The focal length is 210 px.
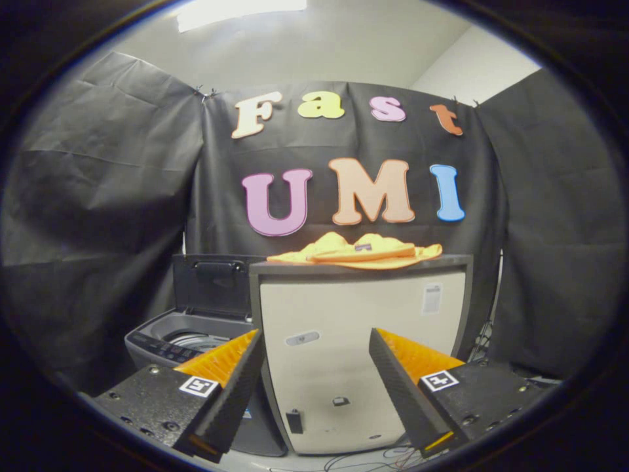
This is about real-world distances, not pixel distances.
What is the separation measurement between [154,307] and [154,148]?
0.757m

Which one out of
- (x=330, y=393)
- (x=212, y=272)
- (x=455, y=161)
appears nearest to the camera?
(x=330, y=393)

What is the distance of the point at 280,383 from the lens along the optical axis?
307 mm

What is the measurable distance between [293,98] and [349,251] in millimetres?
1045

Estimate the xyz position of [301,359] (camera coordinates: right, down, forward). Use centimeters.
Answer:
(-2.4, 24.1, 31.0)

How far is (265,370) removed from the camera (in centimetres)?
31.0

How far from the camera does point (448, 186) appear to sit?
0.835 m

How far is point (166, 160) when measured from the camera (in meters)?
0.717

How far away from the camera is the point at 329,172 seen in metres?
0.866

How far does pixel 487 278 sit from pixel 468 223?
37.5 cm

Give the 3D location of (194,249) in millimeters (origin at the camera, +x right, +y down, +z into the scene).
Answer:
(-556, 66, 882)

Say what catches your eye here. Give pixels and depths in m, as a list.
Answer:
- orange clothes [363, 251]: 0.324 m
- pale cabinet [353, 341]: 0.308 m
- open washing machine [189, 337]: 0.553 m

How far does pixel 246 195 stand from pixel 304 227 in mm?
317

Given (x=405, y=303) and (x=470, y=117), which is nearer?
(x=405, y=303)

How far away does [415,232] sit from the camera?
845mm

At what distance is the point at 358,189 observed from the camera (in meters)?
0.850

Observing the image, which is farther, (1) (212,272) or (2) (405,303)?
(1) (212,272)

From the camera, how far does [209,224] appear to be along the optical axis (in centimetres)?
90.3
